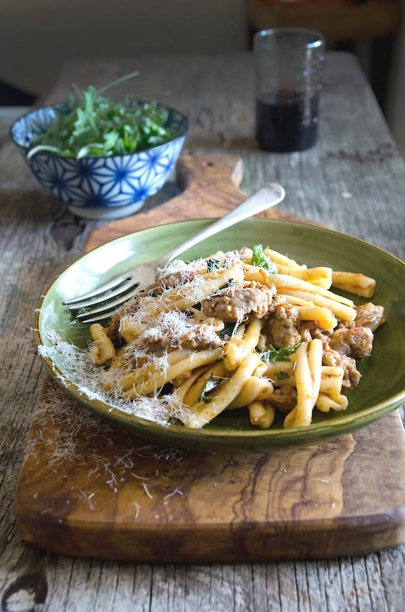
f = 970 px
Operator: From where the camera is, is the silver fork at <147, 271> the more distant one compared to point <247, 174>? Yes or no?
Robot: No.
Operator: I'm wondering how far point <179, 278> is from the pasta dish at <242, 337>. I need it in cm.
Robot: Around 6.2 centimeters.
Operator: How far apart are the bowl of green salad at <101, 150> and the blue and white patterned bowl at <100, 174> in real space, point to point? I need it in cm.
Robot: Around 3.0 centimeters.
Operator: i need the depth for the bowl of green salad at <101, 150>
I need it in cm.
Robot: Around 82.9 centimeters.
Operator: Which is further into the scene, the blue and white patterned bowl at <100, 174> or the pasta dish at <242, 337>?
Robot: The blue and white patterned bowl.
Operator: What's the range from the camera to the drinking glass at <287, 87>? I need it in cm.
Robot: Around 95.4 centimeters.
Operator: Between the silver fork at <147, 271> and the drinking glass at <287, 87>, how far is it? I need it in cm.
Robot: Around 34.7 centimeters.
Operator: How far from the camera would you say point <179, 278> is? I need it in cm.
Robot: Around 63.6 centimeters.
